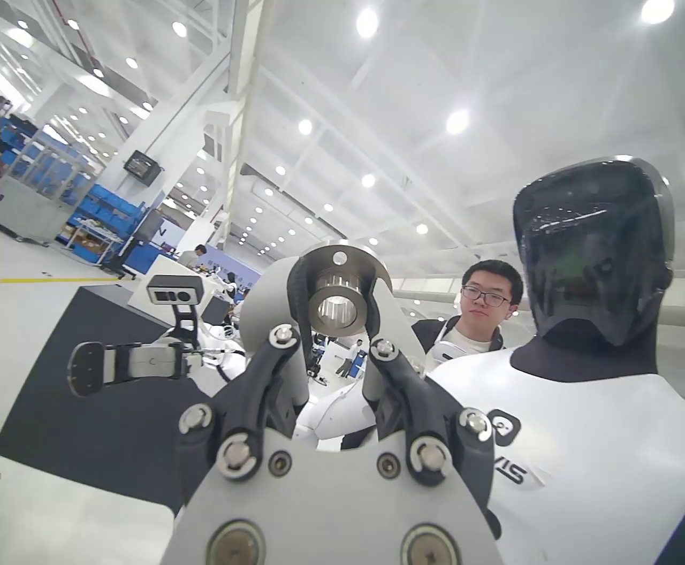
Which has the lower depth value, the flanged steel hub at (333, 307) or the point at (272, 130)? Of the two, the flanged steel hub at (333, 307) and the point at (272, 130), the one nearest the camera is the flanged steel hub at (333, 307).
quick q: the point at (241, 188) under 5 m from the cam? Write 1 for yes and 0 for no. 0
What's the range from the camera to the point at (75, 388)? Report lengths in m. Looking through the camera, the point at (75, 388) is about 0.26 m away.
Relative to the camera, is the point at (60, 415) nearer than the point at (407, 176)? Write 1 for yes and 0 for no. 1
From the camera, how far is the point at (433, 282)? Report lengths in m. The distance between the lens and the point at (433, 282) is 8.23 m.
